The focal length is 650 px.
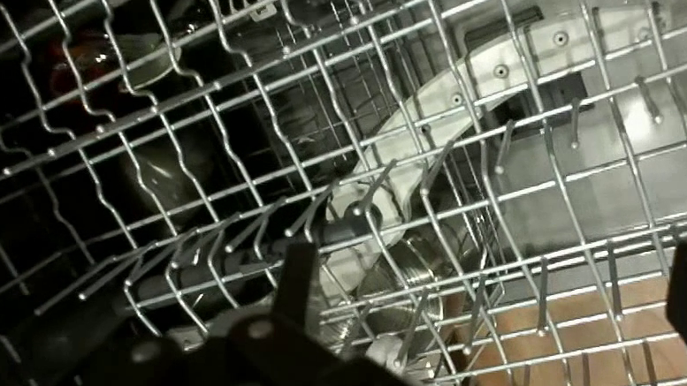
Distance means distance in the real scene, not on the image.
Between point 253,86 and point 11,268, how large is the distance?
25.1 cm

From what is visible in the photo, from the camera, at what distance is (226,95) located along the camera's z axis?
0.603 m

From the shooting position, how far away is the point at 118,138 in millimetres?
509

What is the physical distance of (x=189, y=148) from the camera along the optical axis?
486 mm

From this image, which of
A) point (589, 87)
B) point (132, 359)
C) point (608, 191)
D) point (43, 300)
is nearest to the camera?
point (132, 359)

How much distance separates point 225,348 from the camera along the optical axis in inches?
4.51

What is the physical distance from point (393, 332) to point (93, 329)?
0.232 metres

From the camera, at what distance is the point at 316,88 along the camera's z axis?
1.450 ft

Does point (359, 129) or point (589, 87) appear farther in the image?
point (359, 129)

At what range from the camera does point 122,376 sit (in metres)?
0.103

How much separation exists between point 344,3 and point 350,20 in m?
0.020

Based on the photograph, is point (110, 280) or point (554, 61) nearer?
point (554, 61)

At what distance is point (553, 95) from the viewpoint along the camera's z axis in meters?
0.409

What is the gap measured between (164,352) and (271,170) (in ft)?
1.241

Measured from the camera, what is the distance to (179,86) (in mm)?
474

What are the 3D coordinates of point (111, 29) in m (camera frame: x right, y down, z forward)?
(-0.159, -0.113, 0.459)

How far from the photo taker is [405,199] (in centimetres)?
46.8

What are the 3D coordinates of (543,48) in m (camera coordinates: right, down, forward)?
(0.128, -0.093, 0.409)

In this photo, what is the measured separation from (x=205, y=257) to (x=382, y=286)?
0.449 ft

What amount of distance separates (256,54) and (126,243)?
19.9 cm

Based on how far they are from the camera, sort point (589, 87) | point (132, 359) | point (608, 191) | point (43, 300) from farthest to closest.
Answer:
point (608, 191), point (43, 300), point (589, 87), point (132, 359)

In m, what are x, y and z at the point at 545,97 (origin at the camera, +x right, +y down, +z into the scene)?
(0.130, -0.061, 0.410)
